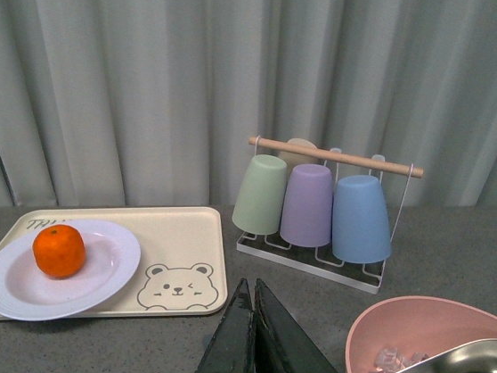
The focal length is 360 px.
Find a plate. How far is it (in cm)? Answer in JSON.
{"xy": [17, 289], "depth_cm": 50.0}
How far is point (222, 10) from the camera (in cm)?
58.4
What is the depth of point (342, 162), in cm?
50.4
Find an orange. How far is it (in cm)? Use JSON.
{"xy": [58, 247], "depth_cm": 50.5}
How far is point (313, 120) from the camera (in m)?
0.668
